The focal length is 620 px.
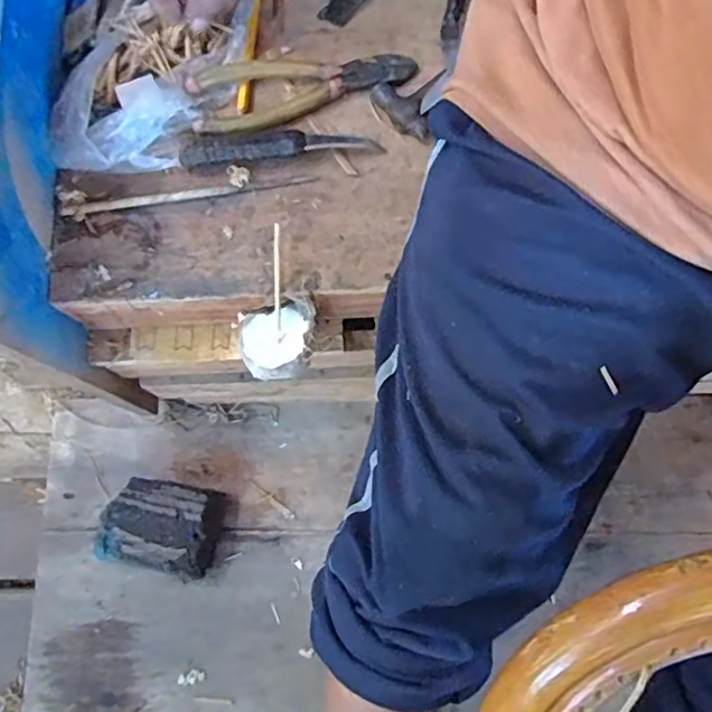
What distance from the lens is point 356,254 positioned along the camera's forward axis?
0.442m

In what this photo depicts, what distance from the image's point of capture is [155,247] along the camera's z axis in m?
0.447

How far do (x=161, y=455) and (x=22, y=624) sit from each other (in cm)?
23.7

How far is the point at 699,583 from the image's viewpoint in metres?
0.285

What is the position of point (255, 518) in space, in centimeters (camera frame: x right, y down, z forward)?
(-11.0, 17.8, 68.1)

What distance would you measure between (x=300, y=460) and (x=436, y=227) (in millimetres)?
403

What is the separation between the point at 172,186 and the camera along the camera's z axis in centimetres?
46.2

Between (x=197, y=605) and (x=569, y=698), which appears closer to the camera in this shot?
(x=569, y=698)

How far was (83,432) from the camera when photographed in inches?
28.01

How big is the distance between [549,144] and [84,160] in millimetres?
316

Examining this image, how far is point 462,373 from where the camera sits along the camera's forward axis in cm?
35.4

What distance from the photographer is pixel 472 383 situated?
350mm

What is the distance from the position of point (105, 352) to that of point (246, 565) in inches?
11.52

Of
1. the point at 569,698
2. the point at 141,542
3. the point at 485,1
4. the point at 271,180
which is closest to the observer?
the point at 569,698

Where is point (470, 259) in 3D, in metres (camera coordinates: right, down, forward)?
(0.064, -0.054, 0.347)

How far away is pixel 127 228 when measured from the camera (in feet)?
1.480

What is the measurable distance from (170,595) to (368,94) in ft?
1.755

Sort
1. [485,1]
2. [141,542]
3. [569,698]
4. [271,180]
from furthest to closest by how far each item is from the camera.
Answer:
[141,542] → [271,180] → [485,1] → [569,698]

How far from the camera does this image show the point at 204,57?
0.464m

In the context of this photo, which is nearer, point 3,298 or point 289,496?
point 3,298

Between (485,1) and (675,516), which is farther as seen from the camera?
(675,516)

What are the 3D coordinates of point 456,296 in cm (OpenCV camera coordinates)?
(5.7, -3.4, 35.3)

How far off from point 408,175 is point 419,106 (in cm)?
5.0
